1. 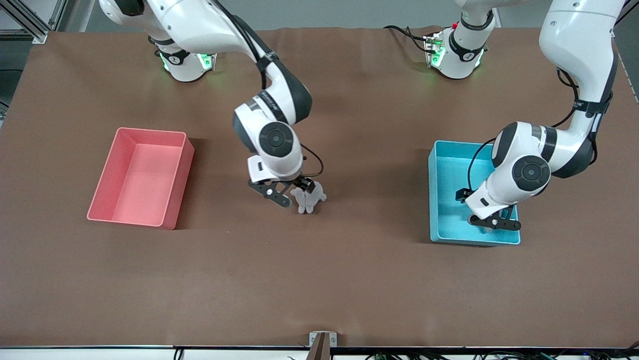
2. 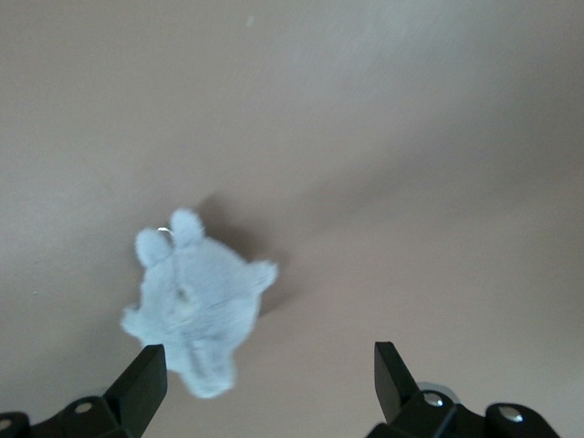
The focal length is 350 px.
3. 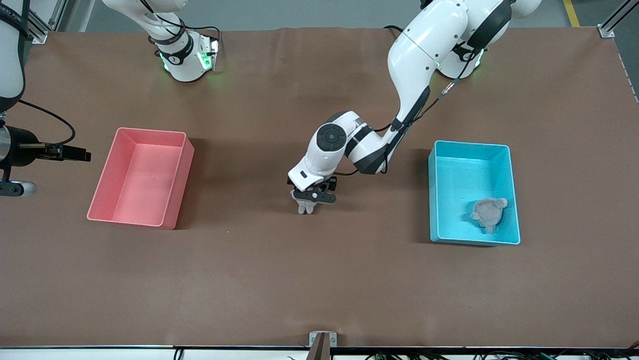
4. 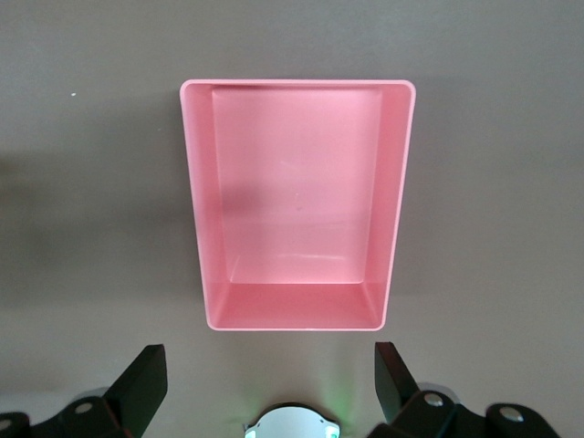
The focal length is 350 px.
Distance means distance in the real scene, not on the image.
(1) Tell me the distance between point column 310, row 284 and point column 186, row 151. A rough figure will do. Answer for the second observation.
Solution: approximately 0.15 m
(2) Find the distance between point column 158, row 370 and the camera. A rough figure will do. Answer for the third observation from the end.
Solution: approximately 0.14 m
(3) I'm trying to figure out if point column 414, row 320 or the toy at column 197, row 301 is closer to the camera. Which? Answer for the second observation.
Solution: the toy at column 197, row 301
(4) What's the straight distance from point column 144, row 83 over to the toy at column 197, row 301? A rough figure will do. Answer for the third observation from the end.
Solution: approximately 0.16 m
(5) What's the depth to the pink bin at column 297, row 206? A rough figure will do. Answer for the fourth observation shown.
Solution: approximately 0.51 m
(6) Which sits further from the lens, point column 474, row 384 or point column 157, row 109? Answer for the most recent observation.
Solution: point column 474, row 384
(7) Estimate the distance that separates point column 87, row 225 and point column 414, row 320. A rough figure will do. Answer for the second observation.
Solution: approximately 0.28 m
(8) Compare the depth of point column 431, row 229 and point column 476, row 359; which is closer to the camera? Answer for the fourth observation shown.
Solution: point column 431, row 229
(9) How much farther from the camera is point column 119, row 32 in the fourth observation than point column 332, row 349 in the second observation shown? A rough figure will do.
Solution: 0.11 m
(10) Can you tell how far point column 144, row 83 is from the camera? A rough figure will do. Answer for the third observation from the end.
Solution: approximately 0.25 m
